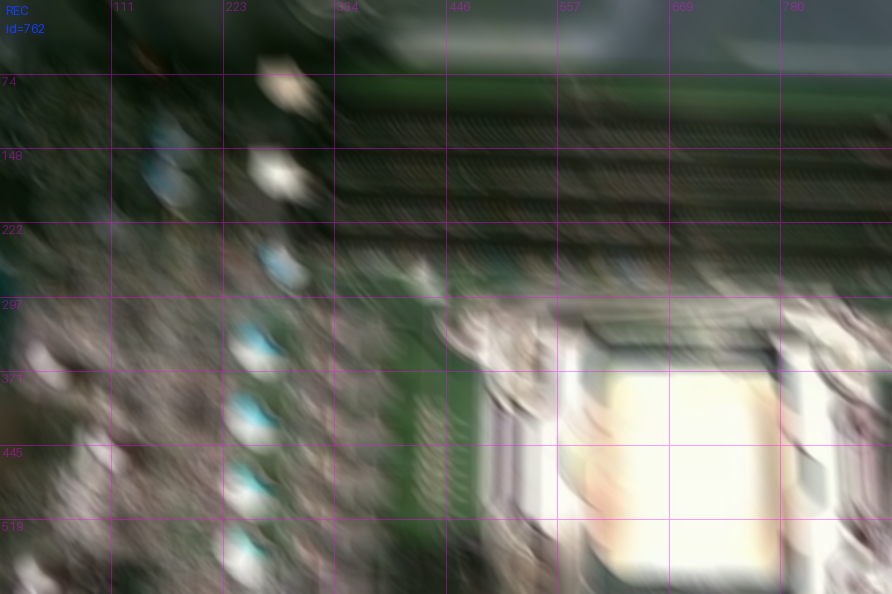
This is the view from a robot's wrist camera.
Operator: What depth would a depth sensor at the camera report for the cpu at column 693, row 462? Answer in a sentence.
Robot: It's 16.0 centimetres away.
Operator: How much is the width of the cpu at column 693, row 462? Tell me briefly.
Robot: About 5.0 centimetres, judging by the image.
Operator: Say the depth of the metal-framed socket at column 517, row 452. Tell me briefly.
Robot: Approximately 16.4 centimetres.
